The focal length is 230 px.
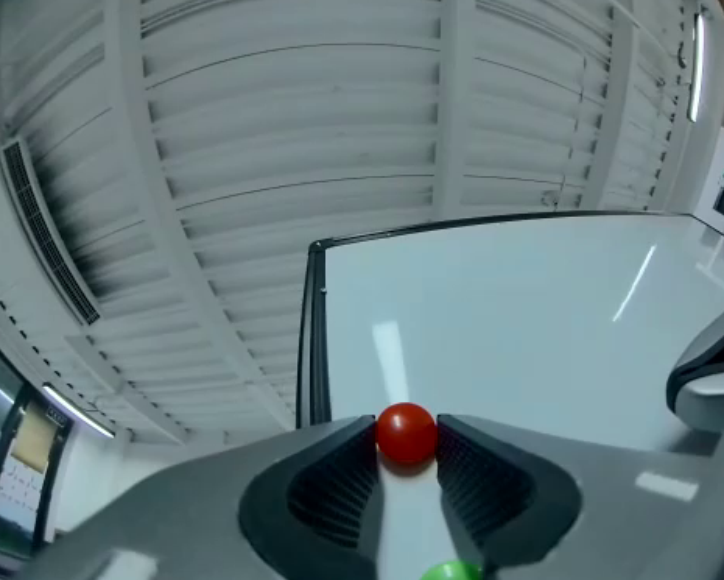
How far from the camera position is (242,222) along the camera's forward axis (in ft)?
4.415

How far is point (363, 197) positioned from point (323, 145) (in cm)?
36.5

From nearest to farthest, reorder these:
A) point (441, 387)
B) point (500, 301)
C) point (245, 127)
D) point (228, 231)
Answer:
1. point (441, 387)
2. point (500, 301)
3. point (245, 127)
4. point (228, 231)

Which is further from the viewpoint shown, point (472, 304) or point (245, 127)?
point (245, 127)

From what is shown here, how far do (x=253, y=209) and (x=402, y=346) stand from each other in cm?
144.1

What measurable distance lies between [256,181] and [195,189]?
36.5 centimetres

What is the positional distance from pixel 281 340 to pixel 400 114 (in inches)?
71.43

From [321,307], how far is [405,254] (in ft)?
0.280

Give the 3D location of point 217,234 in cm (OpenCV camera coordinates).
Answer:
(-89.1, -34.0, 136.3)

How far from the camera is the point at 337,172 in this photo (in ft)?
4.139

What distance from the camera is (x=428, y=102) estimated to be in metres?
1.072

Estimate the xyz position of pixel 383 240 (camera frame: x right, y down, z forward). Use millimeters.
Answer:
(24, -56, 264)

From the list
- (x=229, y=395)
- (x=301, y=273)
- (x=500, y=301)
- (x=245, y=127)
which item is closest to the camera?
(x=500, y=301)

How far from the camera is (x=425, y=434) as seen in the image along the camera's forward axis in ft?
0.297

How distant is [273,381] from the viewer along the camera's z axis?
2.234m

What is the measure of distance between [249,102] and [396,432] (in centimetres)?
147.4

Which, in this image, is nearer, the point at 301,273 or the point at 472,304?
the point at 472,304

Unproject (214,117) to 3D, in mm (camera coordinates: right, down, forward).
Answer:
(-786, -878, 1002)

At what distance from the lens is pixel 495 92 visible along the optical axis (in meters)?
1.029

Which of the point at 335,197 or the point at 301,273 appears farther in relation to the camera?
the point at 301,273

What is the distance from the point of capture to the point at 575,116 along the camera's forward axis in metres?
1.072

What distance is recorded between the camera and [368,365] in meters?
0.131

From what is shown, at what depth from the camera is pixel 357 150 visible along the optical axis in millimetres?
1205
